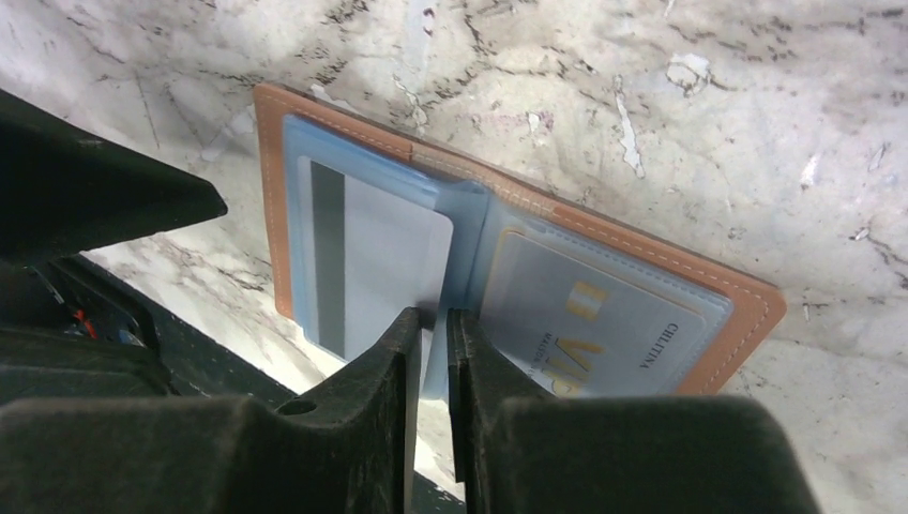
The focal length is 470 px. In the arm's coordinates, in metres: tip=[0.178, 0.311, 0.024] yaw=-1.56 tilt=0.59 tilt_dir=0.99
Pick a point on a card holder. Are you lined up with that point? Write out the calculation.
Card holder: pixel (619, 316)
Spot straight below the gripper: (455, 296)
Error right in the picture ≈ 0.053 m
Error up in the picture ≈ 0.017 m, after correcting for the viewing angle (in raw pixels, the point is below the landing spot)
Picture right, in the arm's axes = (cos(yaw), sin(yaw)) = (cos(-1.56), sin(-1.56)) = (0.011, -1.000)
Picture up, in the arm's axes = (-sin(yaw), cos(yaw)) = (1.000, 0.011)
Move = error right * picture right + error up * picture up = 0.053 * (0.011, -1.000) + 0.017 * (1.000, 0.011) = (0.018, -0.053) m
Target = tip + move = (0.178, 0.311) + (0.018, -0.053) = (0.196, 0.258) m
Length of the move = sqrt(0.018^2 + (-0.053)^2) = 0.056 m
Lined up (within 0.02 m)? 0.056 >= 0.02, so no
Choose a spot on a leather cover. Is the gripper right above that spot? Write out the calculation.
Leather cover: pixel (758, 300)
Spot straight below the gripper: (455, 296)
Error right in the picture ≈ 0.082 m
Error up in the picture ≈ 0.029 m
Picture right, in the arm's axes = (cos(yaw), sin(yaw)) = (cos(-1.56), sin(-1.56)) = (0.011, -1.000)
Picture up, in the arm's axes = (-sin(yaw), cos(yaw)) = (1.000, 0.011)
Move = error right * picture right + error up * picture up = 0.082 * (0.011, -1.000) + 0.029 * (1.000, 0.011) = (0.030, -0.082) m
Target = tip + move = (0.178, 0.311) + (0.030, -0.082) = (0.208, 0.229) m
Length of the move = sqrt(0.030^2 + (-0.082)^2) = 0.087 m
Lined up (within 0.02 m)? 0.087 >= 0.02, so no
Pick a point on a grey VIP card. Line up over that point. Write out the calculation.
Grey VIP card: pixel (600, 339)
Spot straight below the gripper: (455, 296)
Error right in the picture ≈ 0.050 m
Error up in the picture ≈ 0.008 m, after correcting for the viewing angle (in raw pixels, the point is below the landing spot)
Picture right, in the arm's axes = (cos(yaw), sin(yaw)) = (cos(-1.56), sin(-1.56)) = (0.011, -1.000)
Picture up, in the arm's axes = (-sin(yaw), cos(yaw)) = (1.000, 0.011)
Move = error right * picture right + error up * picture up = 0.050 * (0.011, -1.000) + 0.008 * (1.000, 0.011) = (0.009, -0.050) m
Target = tip + move = (0.178, 0.311) + (0.009, -0.050) = (0.187, 0.261) m
Length of the move = sqrt(0.009^2 + (-0.050)^2) = 0.051 m
Already lined up (within 0.02 m)? 0.051 >= 0.02, so no
